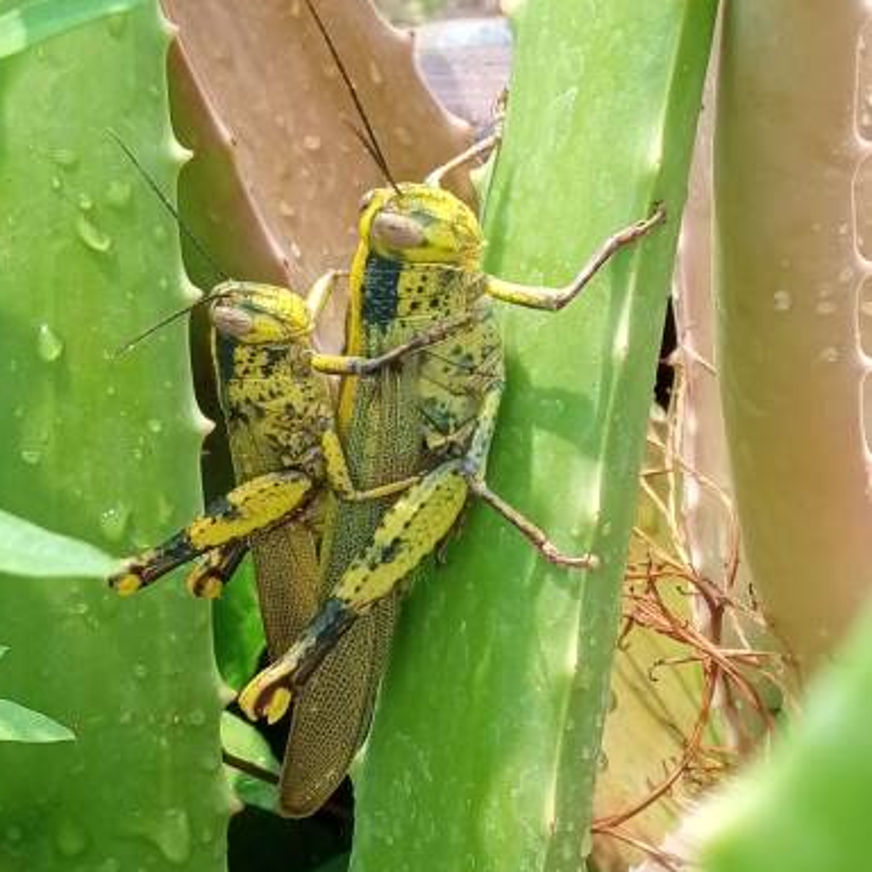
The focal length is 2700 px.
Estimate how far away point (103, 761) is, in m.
0.247
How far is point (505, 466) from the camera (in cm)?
23.8
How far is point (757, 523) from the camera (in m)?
0.253
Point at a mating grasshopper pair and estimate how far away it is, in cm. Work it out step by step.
Pixel: (357, 459)
Edge pixels: (280, 805), (457, 160)
Apparent size = √((457 - 280)² + (805 - 160)²) = 669 px
True size ≈ 6.5 cm
Distance = focal length · true size / apparent size = 2700 · 6.5 / 669 = 26.2 cm
